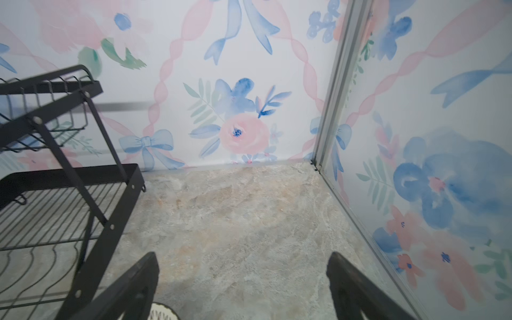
> does the gripper need to shift right to line up with the dish rack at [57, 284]
Answer yes or no.
No
> What is the projected distance from the fingertips to the dish rack along the approach direction?
4.3 inches
> The dish rack - up or down from the tool axis in the wrist image?
Down
